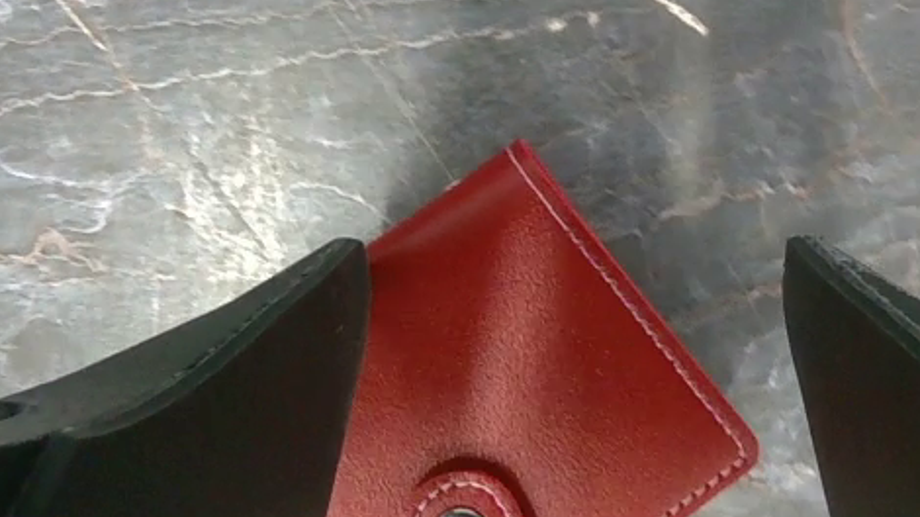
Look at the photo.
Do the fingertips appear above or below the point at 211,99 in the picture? Below
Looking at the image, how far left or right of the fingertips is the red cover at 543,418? Left: 0.6 cm
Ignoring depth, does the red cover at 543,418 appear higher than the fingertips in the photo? No
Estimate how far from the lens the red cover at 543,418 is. About 15.1 cm
